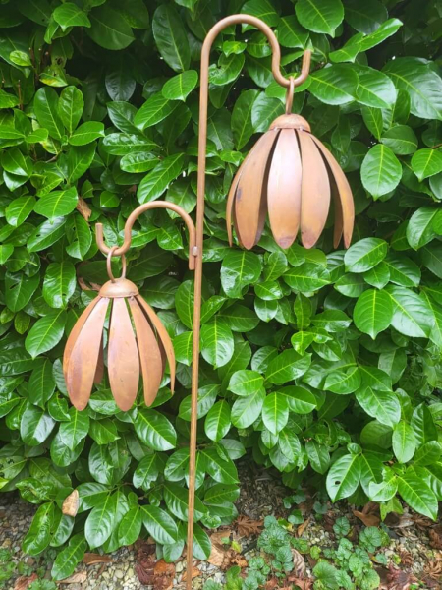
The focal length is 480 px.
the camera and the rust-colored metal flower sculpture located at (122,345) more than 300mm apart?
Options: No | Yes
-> Yes
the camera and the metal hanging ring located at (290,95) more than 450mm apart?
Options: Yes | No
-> Yes
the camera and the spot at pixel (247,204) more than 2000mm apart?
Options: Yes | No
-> No
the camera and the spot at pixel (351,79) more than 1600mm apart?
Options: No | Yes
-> No
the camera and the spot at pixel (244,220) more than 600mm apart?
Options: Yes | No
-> Yes
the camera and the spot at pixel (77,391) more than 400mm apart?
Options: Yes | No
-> Yes
